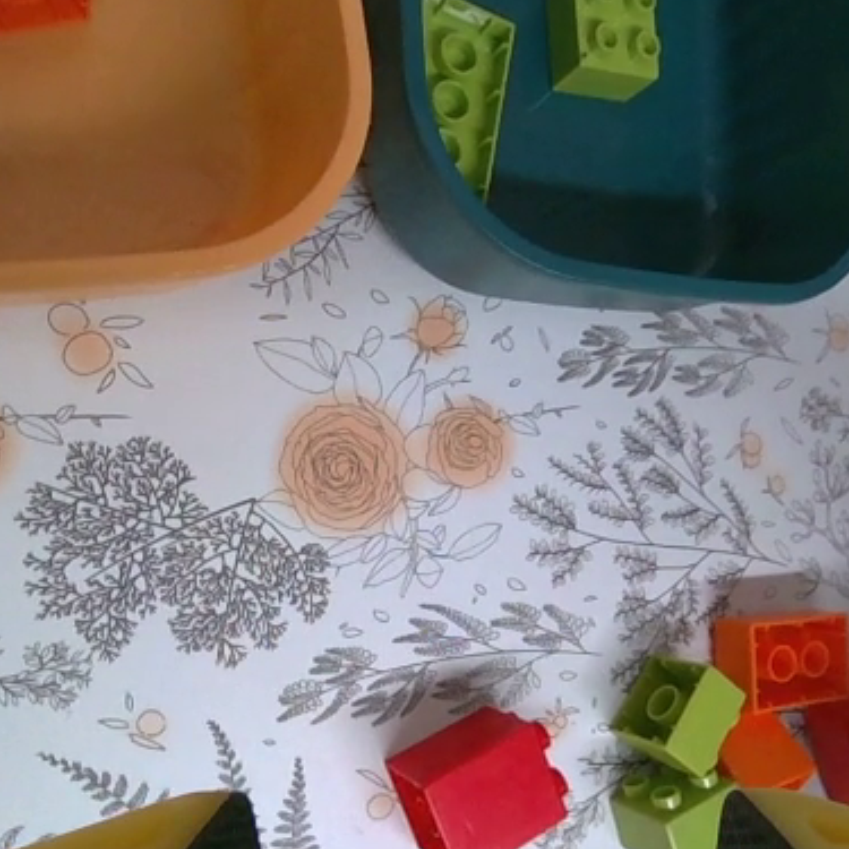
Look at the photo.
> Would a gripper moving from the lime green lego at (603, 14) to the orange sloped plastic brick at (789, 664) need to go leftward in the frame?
no
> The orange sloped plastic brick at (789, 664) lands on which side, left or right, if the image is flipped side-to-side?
left
